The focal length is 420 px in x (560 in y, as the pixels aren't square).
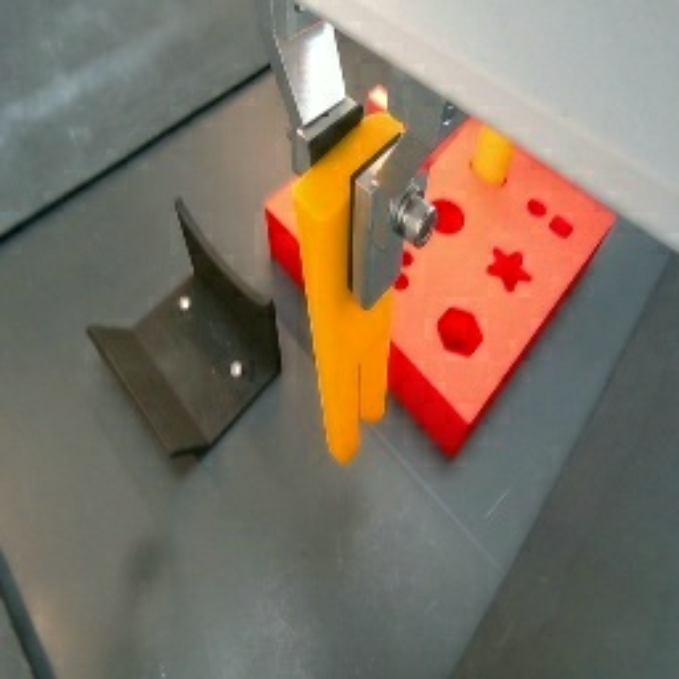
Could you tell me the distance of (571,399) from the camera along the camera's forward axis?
0.352 metres

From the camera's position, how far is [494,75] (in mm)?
68

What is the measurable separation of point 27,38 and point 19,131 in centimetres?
7.4

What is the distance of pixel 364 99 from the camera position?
0.535m

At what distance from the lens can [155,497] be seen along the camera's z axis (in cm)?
31.3

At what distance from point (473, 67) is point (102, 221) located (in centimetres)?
45.7

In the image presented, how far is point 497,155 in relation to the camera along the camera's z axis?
0.373 meters

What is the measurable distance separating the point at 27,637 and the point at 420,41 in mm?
349

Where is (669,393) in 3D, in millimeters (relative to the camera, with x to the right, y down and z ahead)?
(253, 31, 307)

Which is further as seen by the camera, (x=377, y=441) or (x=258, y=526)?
(x=377, y=441)

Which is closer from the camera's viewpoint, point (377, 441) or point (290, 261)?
point (377, 441)

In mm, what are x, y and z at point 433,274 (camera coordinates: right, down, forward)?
(85, -41, 345)

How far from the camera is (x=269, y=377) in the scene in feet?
1.150

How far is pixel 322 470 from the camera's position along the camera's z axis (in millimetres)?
323

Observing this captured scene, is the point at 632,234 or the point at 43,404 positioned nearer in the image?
the point at 43,404

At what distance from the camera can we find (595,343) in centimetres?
37.7

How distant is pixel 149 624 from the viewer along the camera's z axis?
0.906ft

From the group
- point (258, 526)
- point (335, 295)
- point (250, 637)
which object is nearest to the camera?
point (335, 295)

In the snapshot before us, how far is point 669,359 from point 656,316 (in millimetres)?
55

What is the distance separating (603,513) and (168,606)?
0.298m

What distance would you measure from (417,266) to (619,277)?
225 millimetres

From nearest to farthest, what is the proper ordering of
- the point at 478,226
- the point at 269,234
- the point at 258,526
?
the point at 258,526 < the point at 478,226 < the point at 269,234

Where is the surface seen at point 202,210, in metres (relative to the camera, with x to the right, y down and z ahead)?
(-0.138, -0.104, 0.444)
